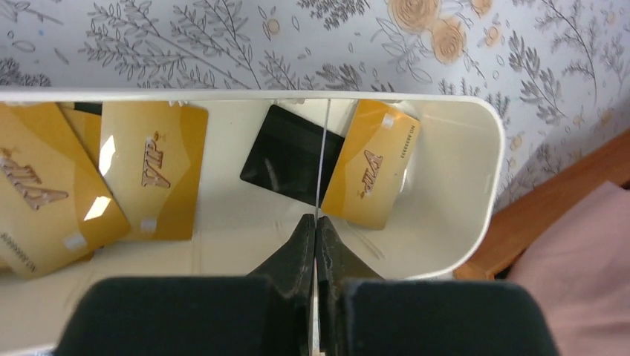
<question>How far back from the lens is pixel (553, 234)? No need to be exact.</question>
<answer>25 cm.</answer>
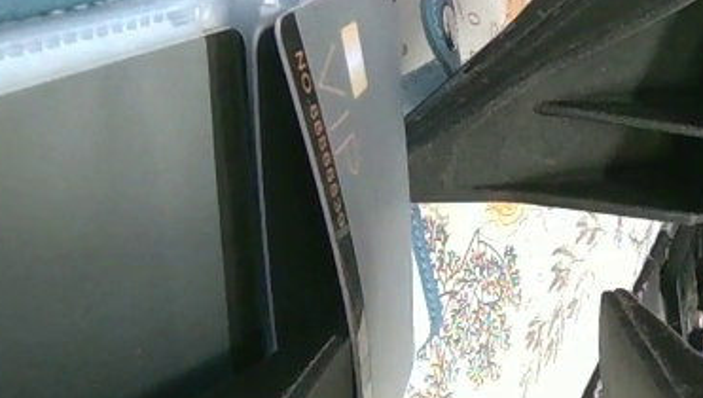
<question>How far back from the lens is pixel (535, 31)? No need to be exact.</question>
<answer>17 cm.</answer>
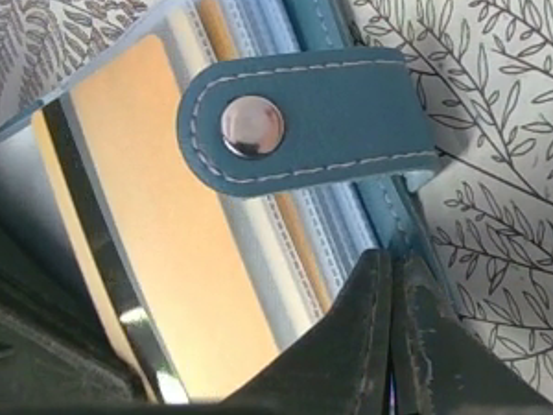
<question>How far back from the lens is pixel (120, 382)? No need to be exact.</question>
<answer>20 cm.</answer>
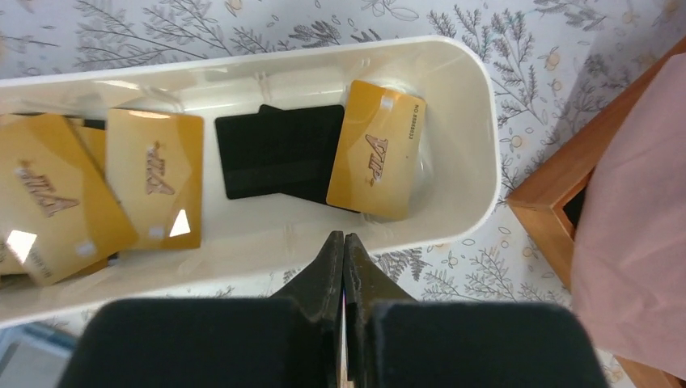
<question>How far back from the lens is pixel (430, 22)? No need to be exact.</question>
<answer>25 cm.</answer>
